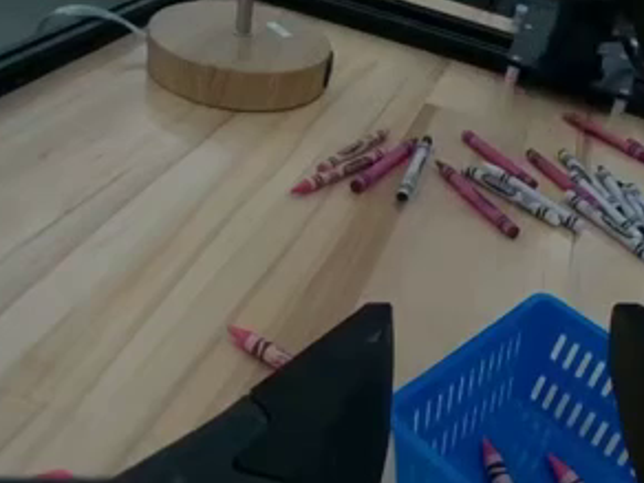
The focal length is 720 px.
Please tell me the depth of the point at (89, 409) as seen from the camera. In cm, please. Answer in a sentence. Measured from the camera, the point at (89, 409) is 31.5 cm away.
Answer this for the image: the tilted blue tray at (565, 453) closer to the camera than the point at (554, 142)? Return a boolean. true
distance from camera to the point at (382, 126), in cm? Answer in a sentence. From the viewpoint of this photo, the point at (382, 126) is 55.3 cm away.
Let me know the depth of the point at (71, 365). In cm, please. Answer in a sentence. The estimated depth of the point at (71, 365) from the camera is 33.2 cm.
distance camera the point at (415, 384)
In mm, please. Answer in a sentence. Seen from the camera, the point at (415, 384) lies at a depth of 267 mm.
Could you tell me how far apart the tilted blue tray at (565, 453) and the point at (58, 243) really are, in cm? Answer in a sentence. The distance separating the tilted blue tray at (565, 453) and the point at (58, 243) is roughly 27.4 cm.
